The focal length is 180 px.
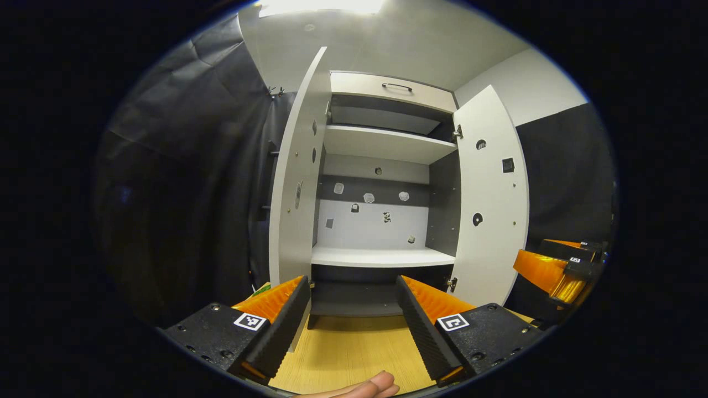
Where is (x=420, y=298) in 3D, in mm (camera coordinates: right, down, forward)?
(47, 78, 101)

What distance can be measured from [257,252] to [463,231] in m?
0.93

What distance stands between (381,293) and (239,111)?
1.24 metres

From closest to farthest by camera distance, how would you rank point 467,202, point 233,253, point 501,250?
point 501,250 → point 467,202 → point 233,253

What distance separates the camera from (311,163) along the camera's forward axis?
375 mm

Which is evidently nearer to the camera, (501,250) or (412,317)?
(412,317)

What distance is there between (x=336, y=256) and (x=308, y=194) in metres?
0.29

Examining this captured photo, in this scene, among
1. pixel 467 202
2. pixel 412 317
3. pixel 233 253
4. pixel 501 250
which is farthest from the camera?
pixel 233 253

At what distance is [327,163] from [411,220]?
47.9cm

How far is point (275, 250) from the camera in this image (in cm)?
21.8

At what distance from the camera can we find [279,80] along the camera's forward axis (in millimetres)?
849

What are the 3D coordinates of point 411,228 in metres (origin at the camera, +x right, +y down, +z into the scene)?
(0.266, 0.138, 0.769)

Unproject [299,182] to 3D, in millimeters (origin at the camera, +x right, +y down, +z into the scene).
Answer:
(-96, -38, 302)

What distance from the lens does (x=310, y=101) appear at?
281mm

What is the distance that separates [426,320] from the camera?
70mm

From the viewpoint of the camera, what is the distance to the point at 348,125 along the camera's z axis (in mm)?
752

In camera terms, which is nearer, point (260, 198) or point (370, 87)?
point (370, 87)

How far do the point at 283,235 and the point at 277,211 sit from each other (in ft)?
0.14

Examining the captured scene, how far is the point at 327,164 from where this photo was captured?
0.77m

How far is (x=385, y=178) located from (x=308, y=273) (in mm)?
547

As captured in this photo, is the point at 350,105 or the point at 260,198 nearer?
the point at 350,105

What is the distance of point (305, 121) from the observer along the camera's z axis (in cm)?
27.8

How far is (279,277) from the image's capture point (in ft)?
0.71
